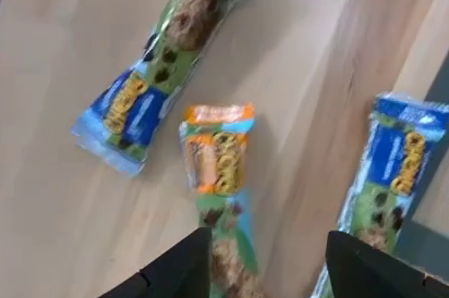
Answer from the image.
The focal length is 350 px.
Operator: How far do I shift left or right to line up with the orange bar at x=223, y=215 (cm)? Answer in JSON. Positive means right.
Robot: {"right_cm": -2.2}
Operator: how much further does the gripper need to advance to be level with the orange bar at x=223, y=215
I need it in cm. Answer in JSON.
Robot: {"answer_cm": 8.0}
